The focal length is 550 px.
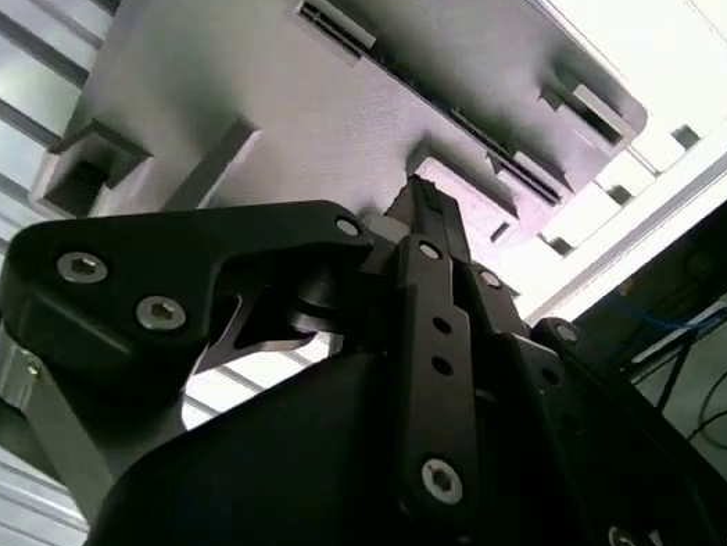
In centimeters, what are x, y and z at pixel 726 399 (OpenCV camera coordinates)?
(89.5, 31.2, 132.4)

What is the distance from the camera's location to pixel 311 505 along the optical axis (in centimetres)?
6.5

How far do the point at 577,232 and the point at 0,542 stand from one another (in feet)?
1.75

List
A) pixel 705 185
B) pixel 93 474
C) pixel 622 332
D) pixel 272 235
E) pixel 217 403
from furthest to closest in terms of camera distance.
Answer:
pixel 622 332 > pixel 217 403 > pixel 705 185 > pixel 272 235 > pixel 93 474

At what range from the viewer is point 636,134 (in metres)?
0.22

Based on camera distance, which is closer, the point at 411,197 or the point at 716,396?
the point at 411,197

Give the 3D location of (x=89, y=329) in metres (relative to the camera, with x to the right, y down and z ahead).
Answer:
(-0.035, 0.007, 0.072)

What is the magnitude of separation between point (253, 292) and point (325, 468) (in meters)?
0.04

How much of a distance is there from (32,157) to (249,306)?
9.27 inches

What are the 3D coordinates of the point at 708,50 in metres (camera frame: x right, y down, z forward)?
(0.149, -0.096, 0.226)

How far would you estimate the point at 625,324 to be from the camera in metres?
1.30

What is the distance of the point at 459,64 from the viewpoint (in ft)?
0.76

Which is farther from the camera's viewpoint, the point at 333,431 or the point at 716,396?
the point at 716,396

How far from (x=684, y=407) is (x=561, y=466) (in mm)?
1515

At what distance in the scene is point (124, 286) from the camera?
0.08 meters

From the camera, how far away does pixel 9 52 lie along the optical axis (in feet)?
0.82

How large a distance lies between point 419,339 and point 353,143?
0.18m

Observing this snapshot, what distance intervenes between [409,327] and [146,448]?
0.04 meters

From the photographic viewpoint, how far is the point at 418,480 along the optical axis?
6.6 cm

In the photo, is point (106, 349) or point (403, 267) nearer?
point (106, 349)

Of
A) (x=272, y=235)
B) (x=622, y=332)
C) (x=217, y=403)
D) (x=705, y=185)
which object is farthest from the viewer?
(x=622, y=332)

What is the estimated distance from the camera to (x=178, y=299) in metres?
0.08

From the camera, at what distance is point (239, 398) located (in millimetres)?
370
